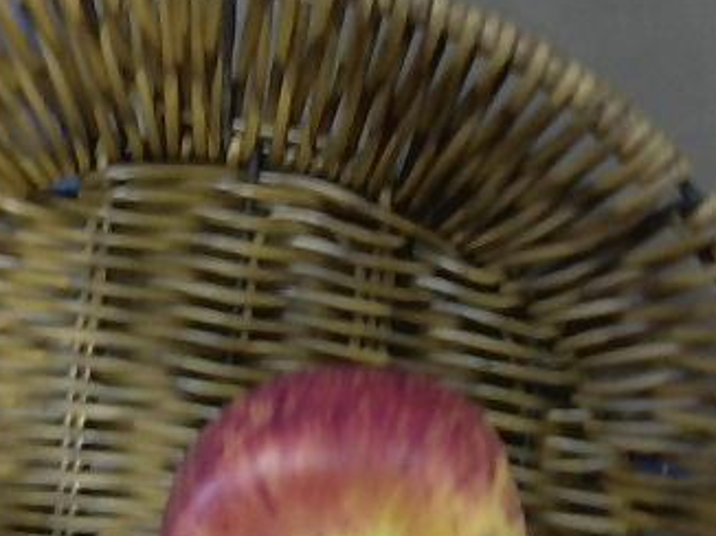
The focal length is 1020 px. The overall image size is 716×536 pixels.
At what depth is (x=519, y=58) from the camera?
0.620 ft

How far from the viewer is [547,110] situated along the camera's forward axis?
0.191 meters

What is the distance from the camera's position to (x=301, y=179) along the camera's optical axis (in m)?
0.206

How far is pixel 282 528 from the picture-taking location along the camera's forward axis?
15.5 centimetres

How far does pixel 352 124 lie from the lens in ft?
0.655

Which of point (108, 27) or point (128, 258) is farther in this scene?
point (128, 258)

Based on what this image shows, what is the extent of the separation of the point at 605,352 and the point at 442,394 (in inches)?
1.84

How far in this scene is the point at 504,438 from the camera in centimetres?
21.3

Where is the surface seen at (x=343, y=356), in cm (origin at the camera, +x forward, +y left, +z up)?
(21.1, 0.3, -1.9)

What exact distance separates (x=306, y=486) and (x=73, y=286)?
0.268 feet

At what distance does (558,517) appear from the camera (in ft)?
0.701

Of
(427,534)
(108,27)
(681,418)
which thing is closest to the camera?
(427,534)

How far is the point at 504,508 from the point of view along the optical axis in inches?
6.43

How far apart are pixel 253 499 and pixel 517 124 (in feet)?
0.281

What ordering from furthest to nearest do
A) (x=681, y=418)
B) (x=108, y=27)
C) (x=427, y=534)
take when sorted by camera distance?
1. (x=681, y=418)
2. (x=108, y=27)
3. (x=427, y=534)

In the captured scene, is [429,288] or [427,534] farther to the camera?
[429,288]

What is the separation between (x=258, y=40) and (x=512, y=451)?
0.098 meters

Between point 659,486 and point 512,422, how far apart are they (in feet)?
0.106

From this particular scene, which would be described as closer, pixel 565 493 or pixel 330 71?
pixel 330 71

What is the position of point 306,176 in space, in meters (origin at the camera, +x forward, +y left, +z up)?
(0.207, 0.011, 0.018)

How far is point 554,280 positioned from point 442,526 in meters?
0.067

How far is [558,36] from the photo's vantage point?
0.205 metres

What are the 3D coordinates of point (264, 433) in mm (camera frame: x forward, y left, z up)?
(163, 15, -27)
